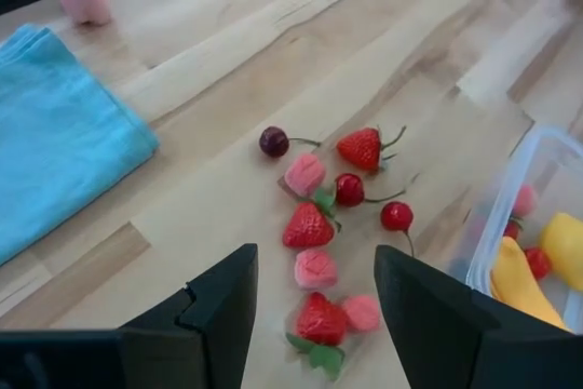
1. How far apart are the fingertips and the scattered berries seen at (x=310, y=228) in m? Roughly is fine.
Roughly 0.13 metres.
2. How far apart are the fingertips and the box seen at (x=542, y=238) in m? Roughly is fine.
Roughly 0.28 metres.
